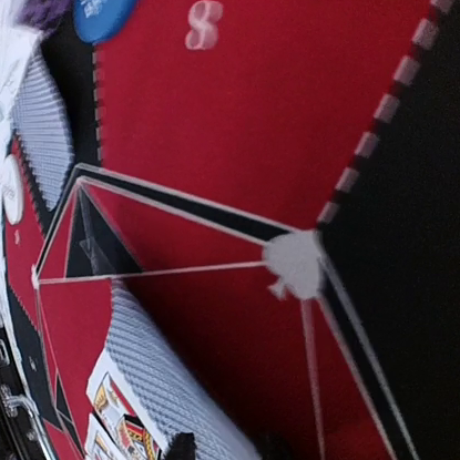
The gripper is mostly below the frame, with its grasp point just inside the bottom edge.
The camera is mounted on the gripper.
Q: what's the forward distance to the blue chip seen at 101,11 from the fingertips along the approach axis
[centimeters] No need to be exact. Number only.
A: 8
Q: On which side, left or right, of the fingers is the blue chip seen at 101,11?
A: left
